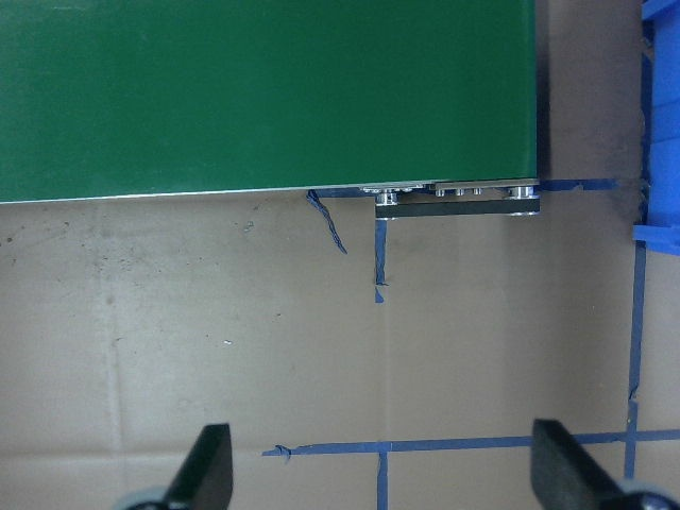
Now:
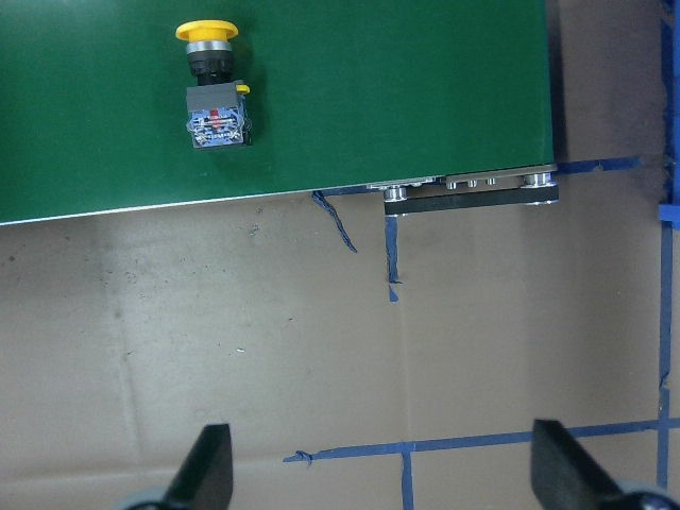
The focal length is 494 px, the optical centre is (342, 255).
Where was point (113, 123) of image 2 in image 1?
[122, 113]
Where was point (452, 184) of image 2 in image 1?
[440, 191]
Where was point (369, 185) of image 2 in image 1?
[363, 187]
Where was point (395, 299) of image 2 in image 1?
[381, 300]
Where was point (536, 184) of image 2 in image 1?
[519, 196]
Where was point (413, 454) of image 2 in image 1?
[390, 454]
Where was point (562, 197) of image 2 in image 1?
[544, 211]
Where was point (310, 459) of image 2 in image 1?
[289, 454]
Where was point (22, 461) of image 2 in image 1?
[2, 442]
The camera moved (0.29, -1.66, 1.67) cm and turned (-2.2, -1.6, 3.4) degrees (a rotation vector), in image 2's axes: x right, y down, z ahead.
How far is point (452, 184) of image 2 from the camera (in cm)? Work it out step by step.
In image 1: (440, 191)
Lens distortion: small
Corrected for the turn = (440, 191) rotated by (2.2, 1.6, -3.4) degrees = (450, 165)
Parallax in y = 165 - 184 = -19 px
Pixels from centre = 165 - 255 = -90 px
Depth = (focal length × move down - pixels from centre × move ahead) / parallax = (494 × (-1.66) - (-90) × 1.67) / (-19) = (-820.04 - (-150.3)) / (-19) = -669.74 / (-19) = 35.2 cm
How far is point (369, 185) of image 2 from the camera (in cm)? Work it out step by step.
In image 1: (363, 187)
Lens distortion: small
Corrected for the turn = (363, 187) rotated by (2.2, 1.6, -3.4) degrees = (372, 166)
Parallax in y = 166 - 185 = -19 px
Pixels from centre = 166 - 255 = -89 px
Depth = (focal length × move down - pixels from centre × move ahead) / parallax = (494 × (-1.66) - (-89) × 1.67) / (-19) = (-820.04 - (-148.63)) / (-19) = -671.41 / (-19) = 35.3 cm
